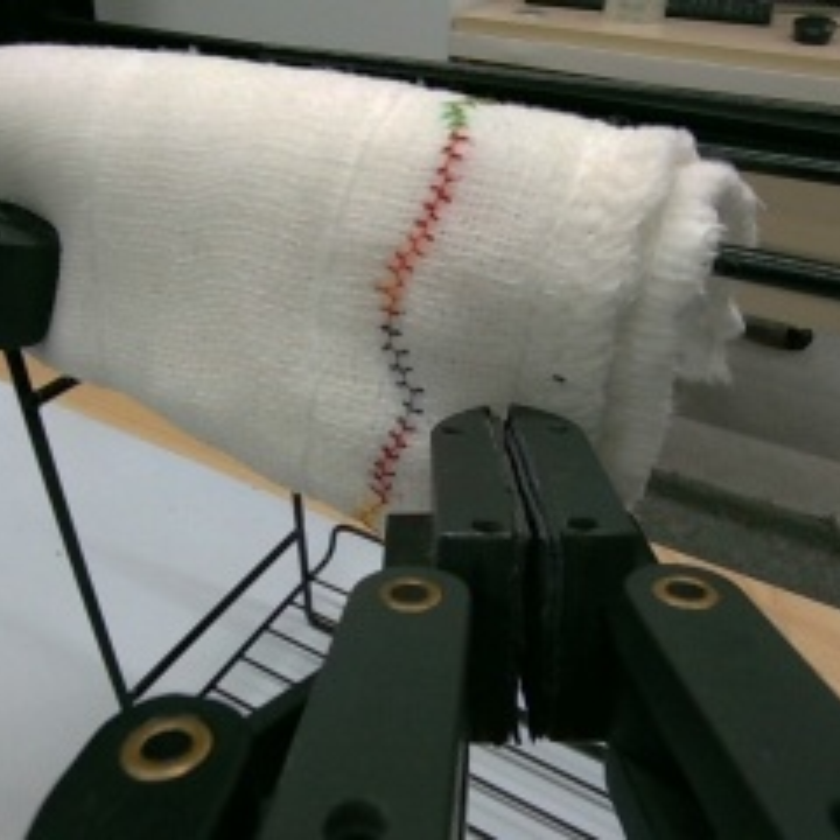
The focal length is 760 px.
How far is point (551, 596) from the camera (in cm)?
7.6
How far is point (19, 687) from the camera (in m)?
0.345
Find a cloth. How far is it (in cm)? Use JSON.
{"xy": [271, 264], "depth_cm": 13.4}
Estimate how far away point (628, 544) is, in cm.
7.5
